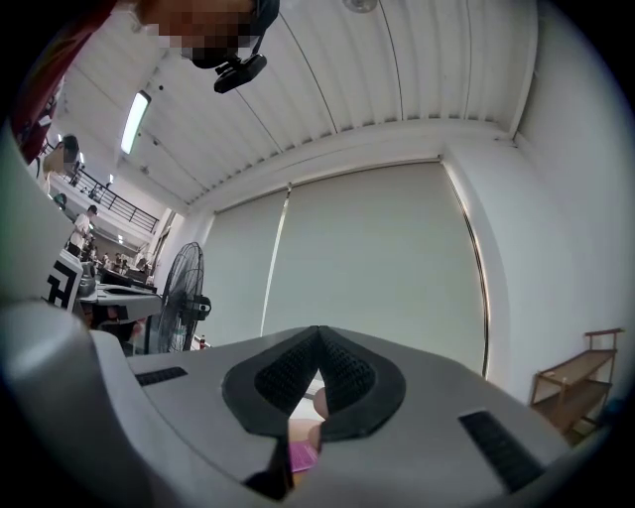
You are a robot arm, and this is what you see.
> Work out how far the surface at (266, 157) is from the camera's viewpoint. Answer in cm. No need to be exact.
Roughly 174 centimetres from the viewpoint.
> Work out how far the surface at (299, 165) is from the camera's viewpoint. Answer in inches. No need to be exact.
Looks like 63 inches.
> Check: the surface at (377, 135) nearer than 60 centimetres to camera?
Nope
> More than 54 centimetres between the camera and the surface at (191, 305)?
Yep
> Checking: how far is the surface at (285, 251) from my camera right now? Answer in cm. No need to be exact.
Roughly 143 centimetres.
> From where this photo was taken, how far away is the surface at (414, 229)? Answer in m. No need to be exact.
About 1.04 metres.
